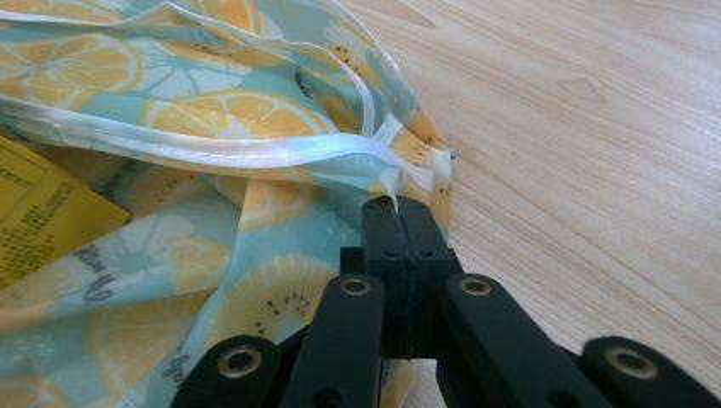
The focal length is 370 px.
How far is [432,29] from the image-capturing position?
17.7 centimetres

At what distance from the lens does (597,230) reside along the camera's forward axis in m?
0.139

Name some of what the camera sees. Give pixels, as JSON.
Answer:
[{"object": "yellow box", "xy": [38, 211]}]

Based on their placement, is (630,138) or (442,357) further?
(630,138)

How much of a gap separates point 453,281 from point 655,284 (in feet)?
0.347

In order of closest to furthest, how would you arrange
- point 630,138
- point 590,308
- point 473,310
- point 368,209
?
point 473,310, point 368,209, point 590,308, point 630,138

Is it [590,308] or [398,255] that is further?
[590,308]

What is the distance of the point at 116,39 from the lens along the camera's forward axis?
0.492 feet

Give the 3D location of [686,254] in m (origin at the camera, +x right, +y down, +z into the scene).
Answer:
(0.120, 0.019, 0.135)

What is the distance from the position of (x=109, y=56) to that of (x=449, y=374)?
0.529 ft

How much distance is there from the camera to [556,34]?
17.6cm

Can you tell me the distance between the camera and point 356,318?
62 mm

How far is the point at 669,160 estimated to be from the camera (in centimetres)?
15.0

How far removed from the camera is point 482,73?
0.167 meters

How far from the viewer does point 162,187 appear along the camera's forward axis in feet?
0.446

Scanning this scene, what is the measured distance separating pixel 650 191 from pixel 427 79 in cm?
10.1

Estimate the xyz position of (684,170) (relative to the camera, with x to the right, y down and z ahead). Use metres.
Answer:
(0.131, -0.013, 0.148)
